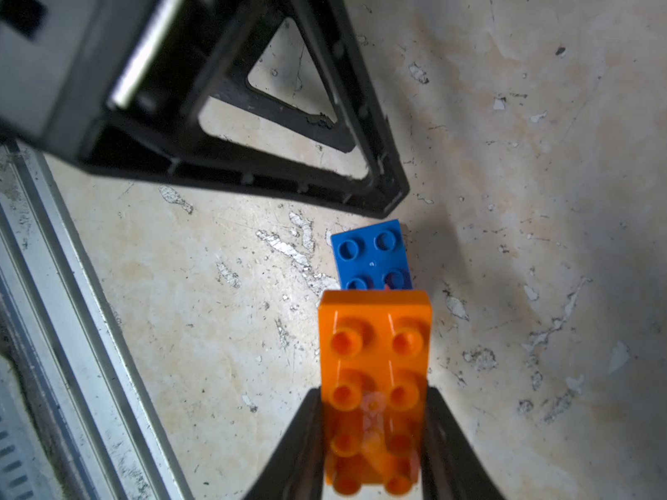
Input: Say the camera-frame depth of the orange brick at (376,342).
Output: Roughly 3.0 inches.
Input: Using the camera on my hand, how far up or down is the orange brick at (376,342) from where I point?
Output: 1.2 inches up.
